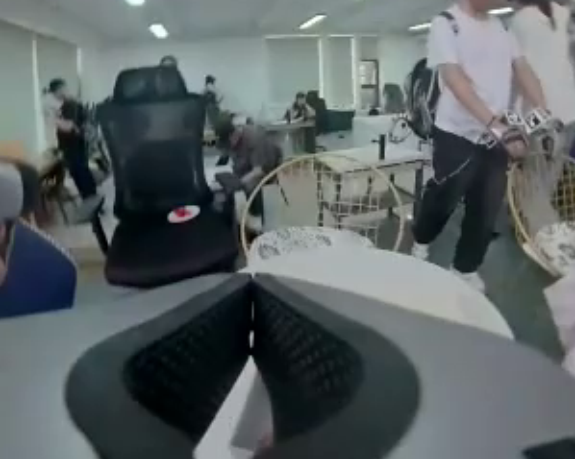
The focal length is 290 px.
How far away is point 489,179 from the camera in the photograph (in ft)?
3.899

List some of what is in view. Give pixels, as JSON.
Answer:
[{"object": "table", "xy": [387, 281]}]

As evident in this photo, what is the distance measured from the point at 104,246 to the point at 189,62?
4434mm

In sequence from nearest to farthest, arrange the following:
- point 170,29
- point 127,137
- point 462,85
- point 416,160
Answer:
point 462,85
point 127,137
point 416,160
point 170,29

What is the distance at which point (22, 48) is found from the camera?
8.058ft

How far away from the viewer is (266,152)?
2.567m

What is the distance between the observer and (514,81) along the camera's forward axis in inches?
39.53

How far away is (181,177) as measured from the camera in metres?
1.336

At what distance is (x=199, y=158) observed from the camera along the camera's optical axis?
1.332 meters

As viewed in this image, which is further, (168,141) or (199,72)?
(199,72)

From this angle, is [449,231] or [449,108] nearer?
[449,108]

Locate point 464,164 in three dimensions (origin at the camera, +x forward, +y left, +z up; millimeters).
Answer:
(1178, -788, 244)

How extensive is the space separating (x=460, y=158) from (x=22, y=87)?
4887mm

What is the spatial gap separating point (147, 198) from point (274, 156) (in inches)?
61.31

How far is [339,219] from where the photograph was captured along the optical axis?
1.980 meters

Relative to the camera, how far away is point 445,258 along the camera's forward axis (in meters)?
1.707

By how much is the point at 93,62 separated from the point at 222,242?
5.340 m

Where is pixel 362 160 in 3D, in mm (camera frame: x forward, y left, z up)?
(1940, -522, 455)
